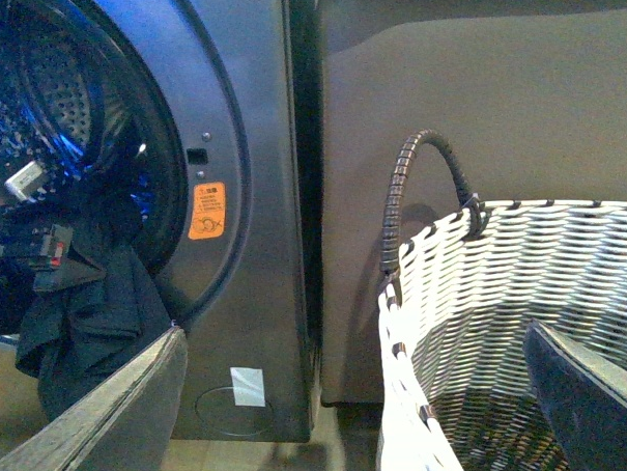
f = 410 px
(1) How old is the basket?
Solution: Can't tell from the photo.
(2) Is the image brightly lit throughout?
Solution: No, parts are dark.
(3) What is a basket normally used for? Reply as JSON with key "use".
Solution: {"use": "holding and carrying items"}
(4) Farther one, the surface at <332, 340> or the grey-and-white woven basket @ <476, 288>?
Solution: surface at <332, 340>
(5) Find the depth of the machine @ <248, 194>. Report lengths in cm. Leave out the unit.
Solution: 40.0
